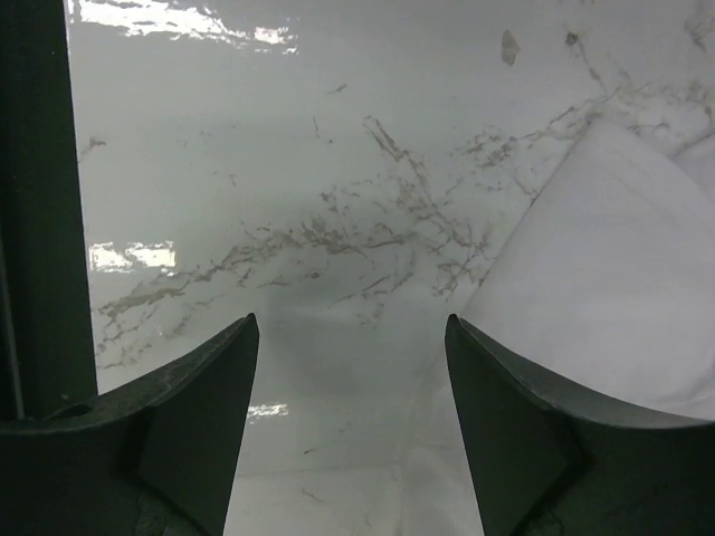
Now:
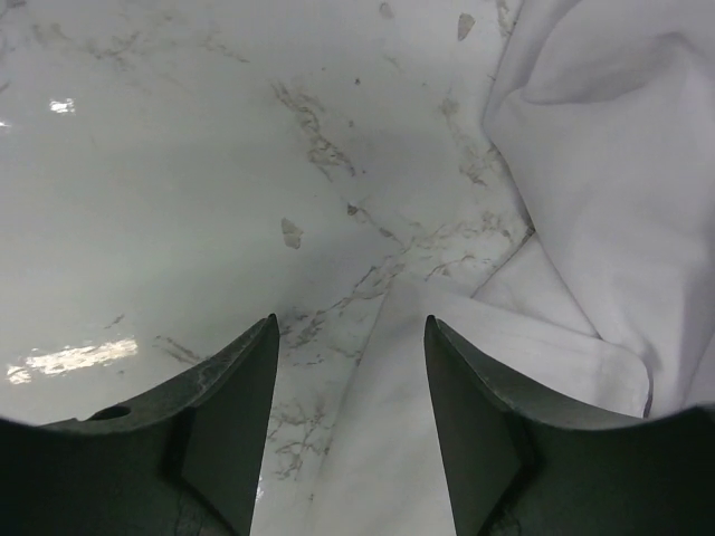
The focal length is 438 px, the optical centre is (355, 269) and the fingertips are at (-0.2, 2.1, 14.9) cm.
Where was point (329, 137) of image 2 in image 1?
out of view
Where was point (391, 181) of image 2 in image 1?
[615, 19]
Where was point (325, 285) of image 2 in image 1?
[524, 112]
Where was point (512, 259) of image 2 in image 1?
[705, 140]
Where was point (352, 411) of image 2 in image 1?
[514, 252]
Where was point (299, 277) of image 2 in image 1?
[504, 96]
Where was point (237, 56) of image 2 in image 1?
out of view
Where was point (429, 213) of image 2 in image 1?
[640, 66]
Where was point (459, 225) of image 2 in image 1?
[665, 87]
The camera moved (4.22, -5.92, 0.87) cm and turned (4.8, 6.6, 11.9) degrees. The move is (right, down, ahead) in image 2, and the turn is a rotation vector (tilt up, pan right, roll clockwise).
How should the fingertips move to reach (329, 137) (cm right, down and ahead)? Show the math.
Match in image 1: out of view, so can't triangulate
Estimated depth ≈ 15.3 cm
Right of the camera = (x - centre x) · depth / focal length = (329 - 355) · 15.3 / 438 = -0.9 cm
Down from the camera = (y - centre y) · depth / focal length = (137 - 269) · 15.3 / 438 = -4.6 cm
From the fingertips = (right, down, depth) - fingertips = (-0.9, -4.6, 15.3) - (-0.2, 2.1, 14.9) = (-0.7, -6.7, 0.4) cm
Between the fingers? no
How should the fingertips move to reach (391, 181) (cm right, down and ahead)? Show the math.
Match in image 1: (615, 19)
Lens distortion: small
Without the rotation = (615, 19) rotated by (-4.8, -6.6, -11.9) degrees = (495, 38)
Parallax in y = 38 - 181 = -143 px
Pixels from centre = 38 - 269 = -231 px
Depth = (focal length · move down - pixels from centre · move ahead) / parallax = (438 · (-5.92) - (-231) · 0.87) / (-143) = (-2592.96 - (-200.97)) / (-143) = -2391.99 / (-143) = 16.7 cm
Right of the camera = (x - centre x) · depth / focal length = (391 - 355) · 16.7 / 438 = 1.4 cm
Down from the camera = (y - centre y) · depth / focal length = (181 - 269) · 16.7 / 438 = -3.4 cm
From the fingertips = (right, down, depth) - fingertips = (1.4, -3.4, 16.7) - (-0.2, 2.1, 14.9) = (1.6, -5.5, 1.8) cm
Between the fingers? no
